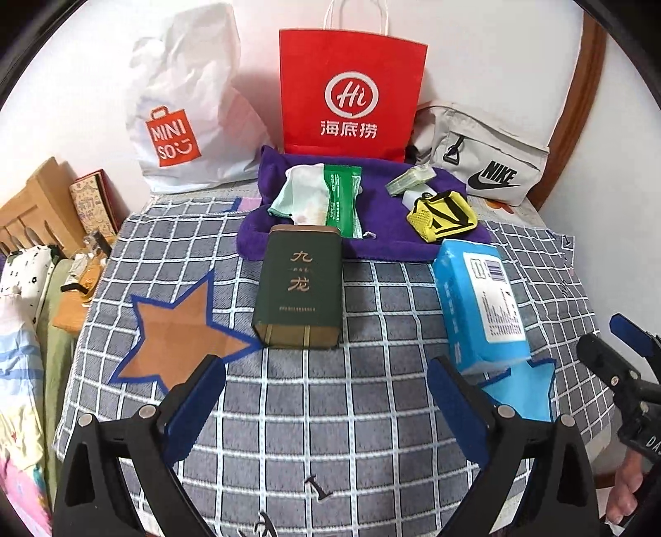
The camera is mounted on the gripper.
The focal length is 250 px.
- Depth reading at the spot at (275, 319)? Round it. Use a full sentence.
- Relative to the camera, the spot at (275, 319) sits at a depth of 8 inches.
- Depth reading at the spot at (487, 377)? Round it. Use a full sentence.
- Relative to the camera, the spot at (487, 377) sits at a depth of 10 inches.
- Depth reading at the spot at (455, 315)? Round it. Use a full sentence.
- Relative to the camera, the spot at (455, 315) sits at a depth of 10 inches.
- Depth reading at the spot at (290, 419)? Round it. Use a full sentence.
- Relative to the camera, the spot at (290, 419) sits at a depth of 9 inches.
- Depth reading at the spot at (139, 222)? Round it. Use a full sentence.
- Relative to the camera, the spot at (139, 222) sits at a depth of 13 inches.
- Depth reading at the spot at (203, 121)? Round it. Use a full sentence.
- Relative to the camera, the spot at (203, 121) sits at a depth of 11 inches.
